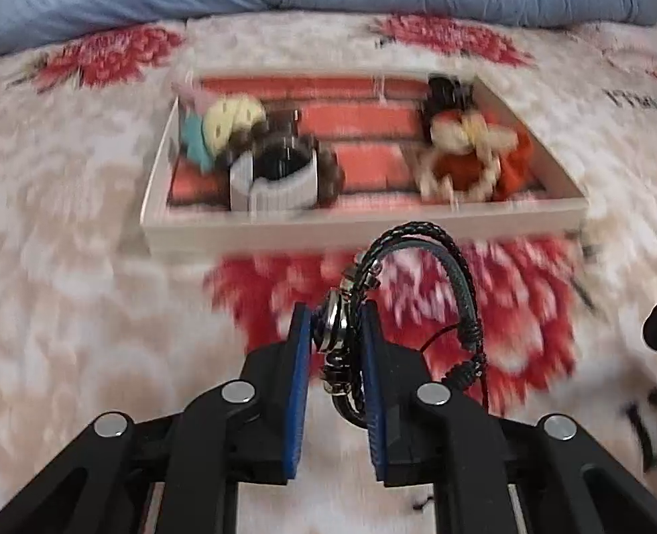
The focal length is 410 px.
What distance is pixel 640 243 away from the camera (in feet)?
0.954

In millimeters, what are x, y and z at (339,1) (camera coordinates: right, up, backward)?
(19, 481, -646)

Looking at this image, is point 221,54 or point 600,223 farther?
point 221,54

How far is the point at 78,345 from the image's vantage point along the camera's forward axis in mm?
208

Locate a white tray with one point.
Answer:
(363, 231)

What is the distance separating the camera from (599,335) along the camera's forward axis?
0.773 feet

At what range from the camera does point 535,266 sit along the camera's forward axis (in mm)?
277

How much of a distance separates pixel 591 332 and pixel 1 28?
973mm

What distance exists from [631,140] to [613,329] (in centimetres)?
33.0

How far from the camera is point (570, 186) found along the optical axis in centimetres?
29.9

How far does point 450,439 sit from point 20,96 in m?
0.628

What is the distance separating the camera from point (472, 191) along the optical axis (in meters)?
0.297

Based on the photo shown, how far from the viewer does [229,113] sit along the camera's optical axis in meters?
0.297

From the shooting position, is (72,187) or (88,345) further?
(72,187)

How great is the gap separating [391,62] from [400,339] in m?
0.401

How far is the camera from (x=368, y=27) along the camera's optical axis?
2.018 feet

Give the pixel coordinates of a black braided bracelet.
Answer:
[458,268]

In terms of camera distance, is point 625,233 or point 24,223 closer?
point 24,223

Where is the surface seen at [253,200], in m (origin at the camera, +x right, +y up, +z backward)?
(-0.044, 0.039, -0.241)
